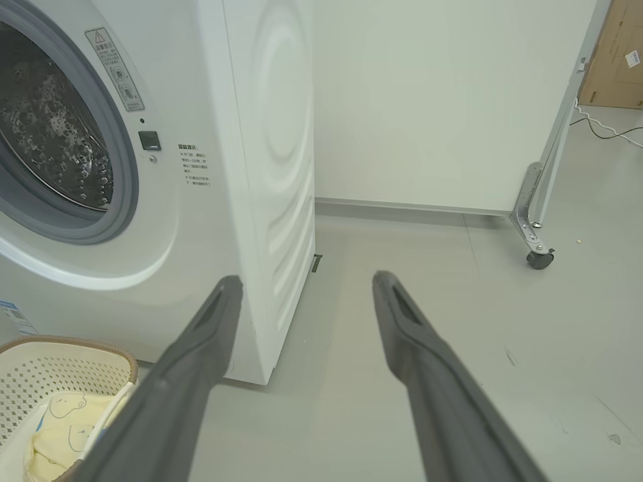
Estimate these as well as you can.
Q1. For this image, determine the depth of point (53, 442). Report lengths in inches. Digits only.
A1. 19

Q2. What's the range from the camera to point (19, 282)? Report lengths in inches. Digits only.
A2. 23

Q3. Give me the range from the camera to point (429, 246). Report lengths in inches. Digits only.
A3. 39

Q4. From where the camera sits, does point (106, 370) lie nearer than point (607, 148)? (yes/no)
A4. yes

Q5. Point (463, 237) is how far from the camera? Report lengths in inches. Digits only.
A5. 40

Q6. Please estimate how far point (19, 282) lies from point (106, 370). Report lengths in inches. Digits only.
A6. 9

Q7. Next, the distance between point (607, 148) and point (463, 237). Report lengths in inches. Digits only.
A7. 46

